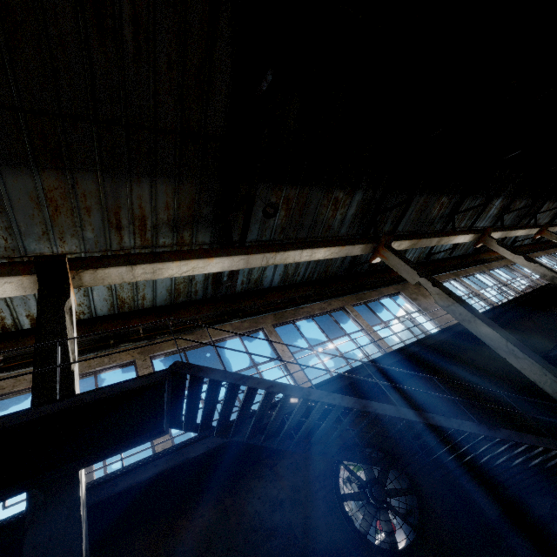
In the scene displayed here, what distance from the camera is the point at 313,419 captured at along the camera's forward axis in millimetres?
3408

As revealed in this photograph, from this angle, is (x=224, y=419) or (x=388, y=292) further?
(x=388, y=292)

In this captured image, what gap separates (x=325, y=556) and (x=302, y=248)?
23.6ft

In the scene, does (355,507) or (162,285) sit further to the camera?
(162,285)

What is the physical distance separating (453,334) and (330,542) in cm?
647

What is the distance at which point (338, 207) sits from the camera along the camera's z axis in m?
11.0

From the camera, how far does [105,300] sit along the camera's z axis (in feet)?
27.2

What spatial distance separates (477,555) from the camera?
6.15 m

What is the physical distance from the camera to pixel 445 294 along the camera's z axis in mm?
8812

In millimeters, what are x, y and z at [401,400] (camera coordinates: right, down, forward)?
(3942, 3914, 8914)

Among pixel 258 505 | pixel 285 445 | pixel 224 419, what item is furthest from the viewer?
pixel 258 505

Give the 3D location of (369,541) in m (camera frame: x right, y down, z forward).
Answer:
(1.88, 5.45, 5.77)

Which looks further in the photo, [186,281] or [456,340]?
[456,340]

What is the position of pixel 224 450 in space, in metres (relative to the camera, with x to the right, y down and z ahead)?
(-1.00, 3.22, 5.21)

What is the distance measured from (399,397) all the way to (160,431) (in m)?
7.91

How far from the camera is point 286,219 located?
32.7 ft

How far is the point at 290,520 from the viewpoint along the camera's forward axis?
228 inches

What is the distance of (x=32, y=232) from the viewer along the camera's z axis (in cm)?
634

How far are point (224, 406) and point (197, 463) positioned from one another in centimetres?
253

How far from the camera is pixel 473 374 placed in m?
10.8

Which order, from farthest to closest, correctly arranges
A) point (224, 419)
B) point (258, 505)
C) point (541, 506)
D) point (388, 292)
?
point (388, 292)
point (541, 506)
point (258, 505)
point (224, 419)

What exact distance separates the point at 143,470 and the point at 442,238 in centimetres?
1429

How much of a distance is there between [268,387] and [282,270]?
8649 mm
